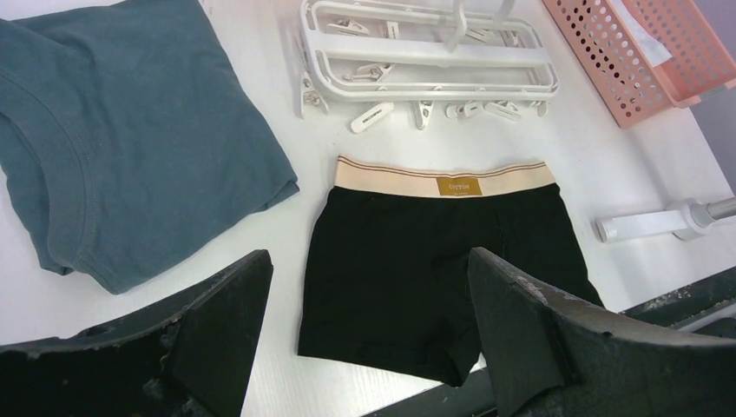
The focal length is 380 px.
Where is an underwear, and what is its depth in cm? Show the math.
Position in the image: (404, 221)
Edges: (448, 383), (454, 174)
Size in the image = √((454 - 448)² + (383 - 174)²) = 209 px
Real size ≈ 22.6 cm
Depth = focal length · real size / size in the image = 380 · 22.6 / 209 = 41.1 cm
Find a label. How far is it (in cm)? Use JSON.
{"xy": [453, 186], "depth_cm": 43.7}
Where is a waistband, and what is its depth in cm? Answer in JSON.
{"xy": [361, 177], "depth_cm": 40.0}
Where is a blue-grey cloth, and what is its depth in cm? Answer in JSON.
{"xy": [144, 160], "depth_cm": 31.3}
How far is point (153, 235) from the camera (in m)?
0.302
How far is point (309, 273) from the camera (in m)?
0.355
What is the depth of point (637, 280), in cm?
49.2
